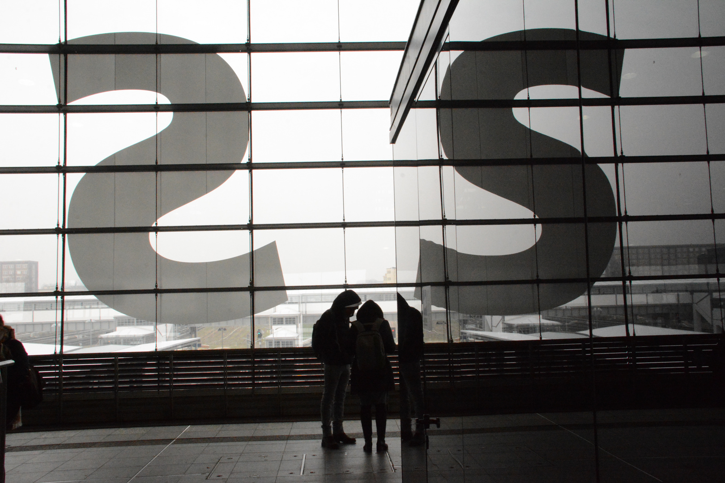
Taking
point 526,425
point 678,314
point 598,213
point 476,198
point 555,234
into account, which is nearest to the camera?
point 678,314

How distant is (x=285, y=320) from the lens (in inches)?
352

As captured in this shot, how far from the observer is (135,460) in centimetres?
507

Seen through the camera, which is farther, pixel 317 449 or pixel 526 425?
pixel 317 449

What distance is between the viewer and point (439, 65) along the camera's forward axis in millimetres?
2160

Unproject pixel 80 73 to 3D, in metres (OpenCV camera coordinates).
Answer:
(-5.35, -3.19, 9.06)

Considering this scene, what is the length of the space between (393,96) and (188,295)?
619cm

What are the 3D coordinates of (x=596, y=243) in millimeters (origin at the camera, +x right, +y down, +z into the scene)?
(383, 3, 781)

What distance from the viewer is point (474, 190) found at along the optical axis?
1.47m

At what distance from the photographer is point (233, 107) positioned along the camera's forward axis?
9117 millimetres

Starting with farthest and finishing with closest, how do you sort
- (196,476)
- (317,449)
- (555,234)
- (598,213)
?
(317,449), (196,476), (555,234), (598,213)

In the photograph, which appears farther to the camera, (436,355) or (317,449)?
(317,449)

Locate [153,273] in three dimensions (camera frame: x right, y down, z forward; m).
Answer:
(-3.88, 0.60, 8.88)

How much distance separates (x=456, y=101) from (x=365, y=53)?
27.1 feet

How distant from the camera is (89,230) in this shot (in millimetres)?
8828

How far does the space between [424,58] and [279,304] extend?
7.02 m

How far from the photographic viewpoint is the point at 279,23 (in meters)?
9.45

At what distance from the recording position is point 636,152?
0.67 metres

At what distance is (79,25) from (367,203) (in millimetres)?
6526

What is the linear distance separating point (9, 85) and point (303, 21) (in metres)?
5.65

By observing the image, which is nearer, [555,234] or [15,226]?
[555,234]

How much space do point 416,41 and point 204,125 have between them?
23.1ft

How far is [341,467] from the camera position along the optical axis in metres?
4.50
